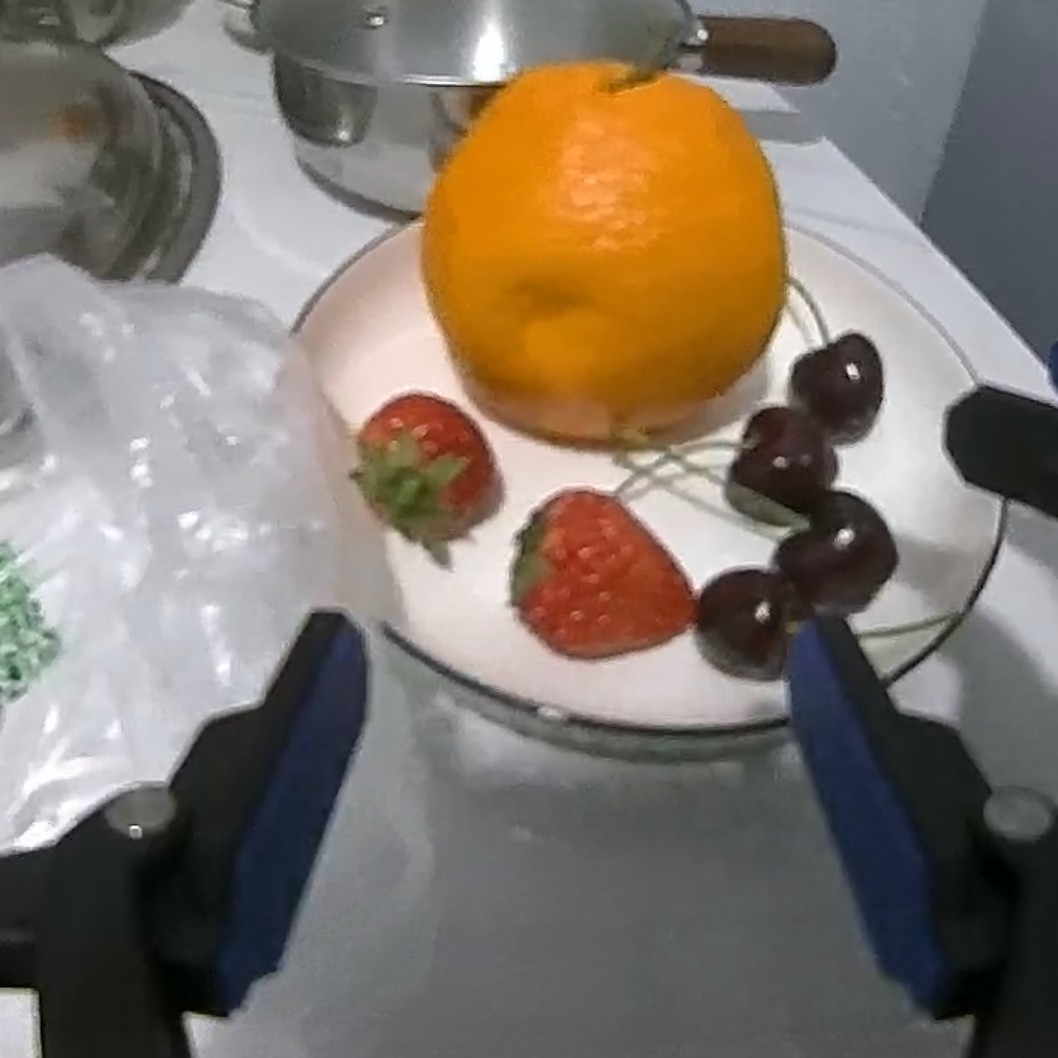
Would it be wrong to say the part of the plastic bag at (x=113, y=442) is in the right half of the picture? Yes
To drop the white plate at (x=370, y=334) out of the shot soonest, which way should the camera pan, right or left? Right
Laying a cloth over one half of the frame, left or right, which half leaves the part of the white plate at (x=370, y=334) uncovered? Right
